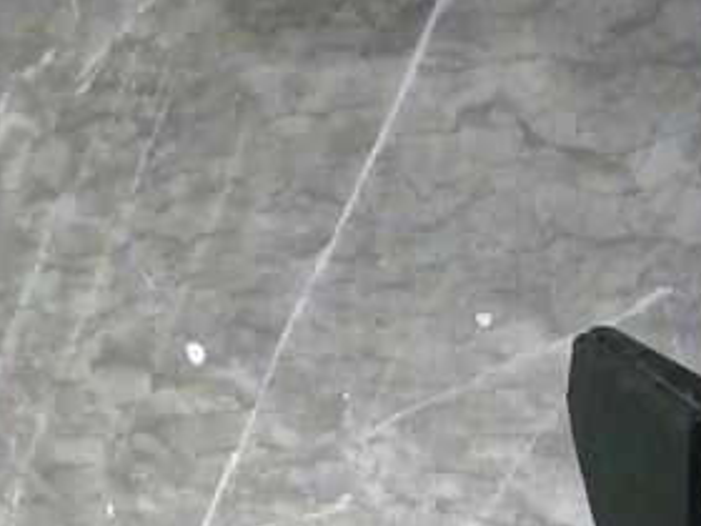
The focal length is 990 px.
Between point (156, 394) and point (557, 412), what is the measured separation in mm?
133

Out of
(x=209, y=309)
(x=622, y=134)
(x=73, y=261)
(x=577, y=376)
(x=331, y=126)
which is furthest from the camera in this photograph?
(x=73, y=261)

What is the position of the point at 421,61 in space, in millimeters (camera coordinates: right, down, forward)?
(18, -53, 256)

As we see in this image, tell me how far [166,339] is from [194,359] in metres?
0.012

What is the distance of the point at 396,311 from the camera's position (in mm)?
265

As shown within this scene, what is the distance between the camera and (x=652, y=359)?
5.06 inches

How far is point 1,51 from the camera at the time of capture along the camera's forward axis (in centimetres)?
34.4

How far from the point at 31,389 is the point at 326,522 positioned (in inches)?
5.04

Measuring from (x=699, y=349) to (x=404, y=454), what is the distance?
0.083 m

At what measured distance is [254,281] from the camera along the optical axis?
0.952 ft

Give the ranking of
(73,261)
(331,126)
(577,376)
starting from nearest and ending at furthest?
(577,376) < (331,126) < (73,261)

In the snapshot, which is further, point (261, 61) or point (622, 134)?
point (261, 61)

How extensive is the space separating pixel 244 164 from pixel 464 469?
107mm

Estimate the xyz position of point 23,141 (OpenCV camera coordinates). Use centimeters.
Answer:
(-11.5, -4.3, 34.1)

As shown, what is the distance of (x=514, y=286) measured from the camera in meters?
0.246

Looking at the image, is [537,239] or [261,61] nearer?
[537,239]

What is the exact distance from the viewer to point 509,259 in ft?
0.810

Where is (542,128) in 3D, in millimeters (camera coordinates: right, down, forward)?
(46, -33, 240)

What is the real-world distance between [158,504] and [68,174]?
0.113m

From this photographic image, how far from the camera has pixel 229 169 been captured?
0.959 ft

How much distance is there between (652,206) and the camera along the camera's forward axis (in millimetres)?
227

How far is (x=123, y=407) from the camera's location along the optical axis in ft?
1.059

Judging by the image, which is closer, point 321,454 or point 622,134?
point 622,134
